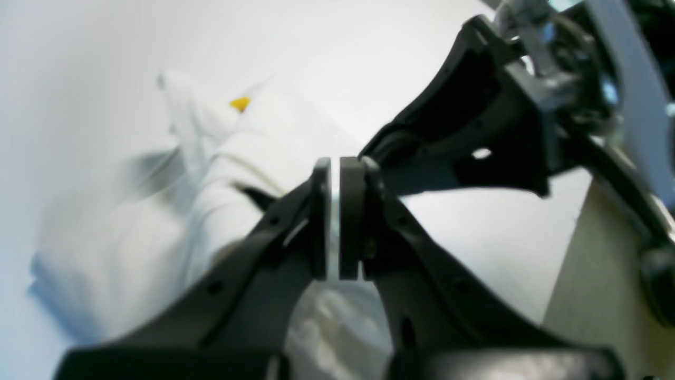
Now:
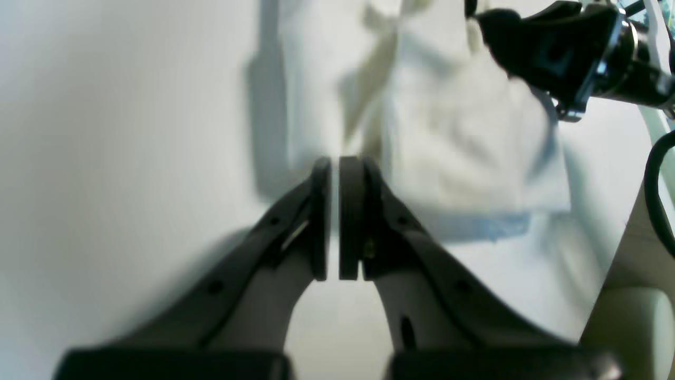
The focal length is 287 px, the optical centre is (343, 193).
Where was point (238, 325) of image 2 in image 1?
on the gripper
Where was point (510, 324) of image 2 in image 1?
on the gripper
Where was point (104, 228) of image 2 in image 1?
out of view
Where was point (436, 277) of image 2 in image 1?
on the gripper
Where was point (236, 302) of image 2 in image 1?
on the gripper
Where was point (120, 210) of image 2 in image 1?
out of view
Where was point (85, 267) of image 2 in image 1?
out of view
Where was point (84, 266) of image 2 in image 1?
out of view
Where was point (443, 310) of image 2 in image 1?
on the gripper
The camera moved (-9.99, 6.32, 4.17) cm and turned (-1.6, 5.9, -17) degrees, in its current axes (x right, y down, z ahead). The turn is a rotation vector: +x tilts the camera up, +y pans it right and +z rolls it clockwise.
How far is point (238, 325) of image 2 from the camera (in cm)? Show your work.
Same point in image 1: it moves with the camera, so can't triangulate
Depth ~ 5.8 cm
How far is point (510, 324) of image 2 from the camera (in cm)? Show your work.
Same point in image 1: it moves with the camera, so can't triangulate
Depth ~ 5.4 cm
